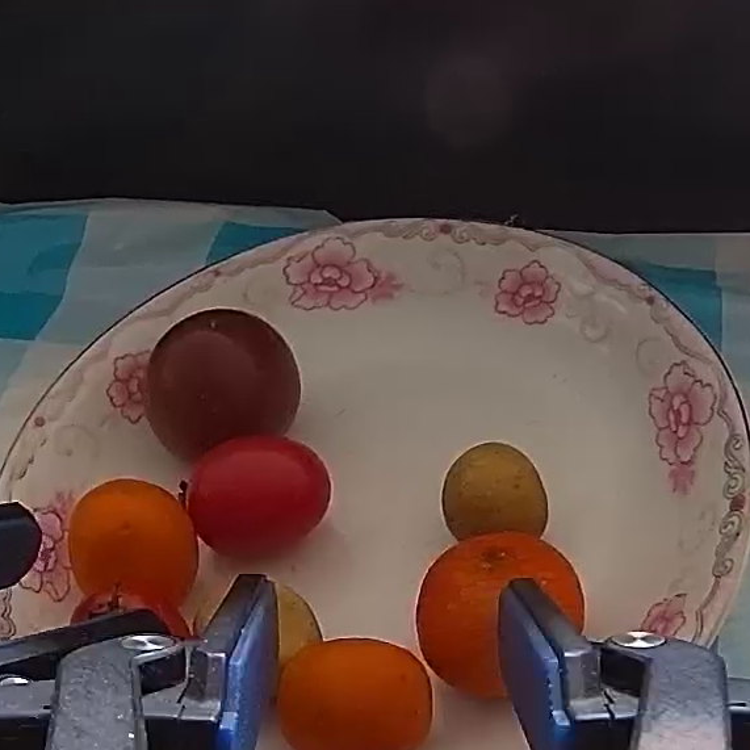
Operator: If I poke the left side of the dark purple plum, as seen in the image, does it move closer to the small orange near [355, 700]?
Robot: Yes
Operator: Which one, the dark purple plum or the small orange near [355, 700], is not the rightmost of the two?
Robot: The dark purple plum
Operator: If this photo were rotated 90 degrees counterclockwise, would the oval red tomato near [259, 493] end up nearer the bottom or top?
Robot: Bottom
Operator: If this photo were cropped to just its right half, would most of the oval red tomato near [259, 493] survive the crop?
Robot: No
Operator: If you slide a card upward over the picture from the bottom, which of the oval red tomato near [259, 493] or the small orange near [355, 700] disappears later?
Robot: The oval red tomato
